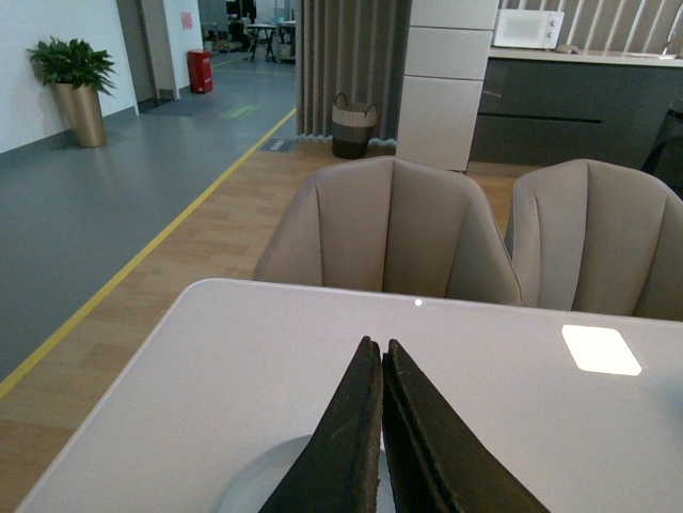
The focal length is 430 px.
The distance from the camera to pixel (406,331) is 67.9 centimeters.
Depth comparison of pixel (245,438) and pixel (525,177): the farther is pixel (525,177).
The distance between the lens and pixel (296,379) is 56.1 centimeters.
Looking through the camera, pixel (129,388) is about 54.2 centimeters away.
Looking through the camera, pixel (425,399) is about 7.7 centimeters away.
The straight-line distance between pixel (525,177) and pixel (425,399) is 82.8 centimeters.
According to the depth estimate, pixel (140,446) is 47.1 centimeters from the camera.
